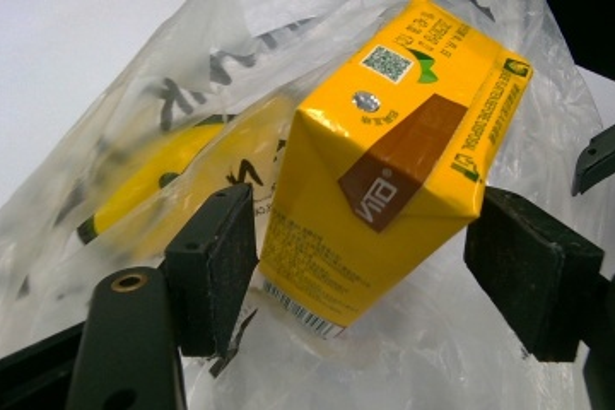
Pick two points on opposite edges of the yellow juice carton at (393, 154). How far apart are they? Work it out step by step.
Real size: about 10.3 cm
Edges: (263, 274), (508, 50)
Apparent size = sqrt((508 - 263)^2 + (274 - 50)^2) = 332 px
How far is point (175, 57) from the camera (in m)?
0.161
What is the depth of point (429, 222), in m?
0.076
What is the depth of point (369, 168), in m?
0.073
